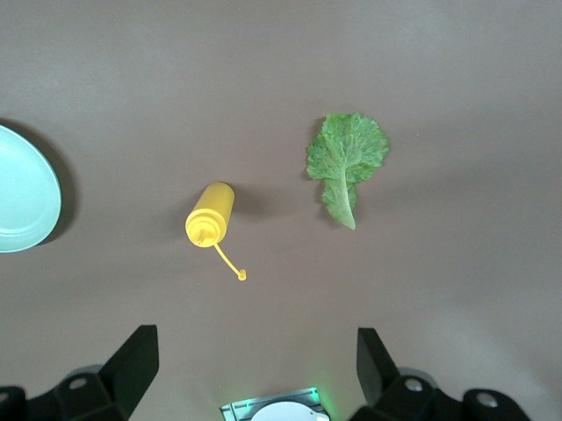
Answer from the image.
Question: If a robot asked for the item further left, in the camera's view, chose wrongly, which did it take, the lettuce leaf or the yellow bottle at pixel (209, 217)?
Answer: the lettuce leaf

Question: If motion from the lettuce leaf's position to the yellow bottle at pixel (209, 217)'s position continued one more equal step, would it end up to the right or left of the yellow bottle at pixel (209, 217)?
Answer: left

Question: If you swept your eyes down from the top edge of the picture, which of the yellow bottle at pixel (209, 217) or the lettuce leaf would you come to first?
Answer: the lettuce leaf

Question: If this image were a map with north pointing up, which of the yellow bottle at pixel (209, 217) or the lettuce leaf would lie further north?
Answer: the lettuce leaf

